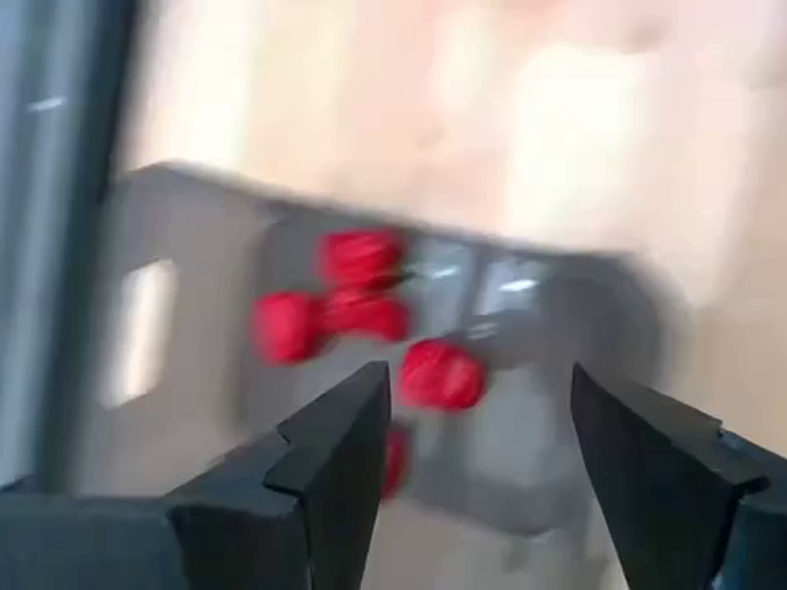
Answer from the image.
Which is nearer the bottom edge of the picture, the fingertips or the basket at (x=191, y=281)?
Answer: the fingertips
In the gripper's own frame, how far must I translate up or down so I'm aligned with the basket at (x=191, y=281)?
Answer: down by 1 inch
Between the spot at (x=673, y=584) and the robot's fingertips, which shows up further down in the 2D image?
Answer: the spot at (x=673, y=584)
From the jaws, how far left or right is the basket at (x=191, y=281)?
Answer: left by 5 inches
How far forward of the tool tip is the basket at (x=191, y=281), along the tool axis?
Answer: 6 inches
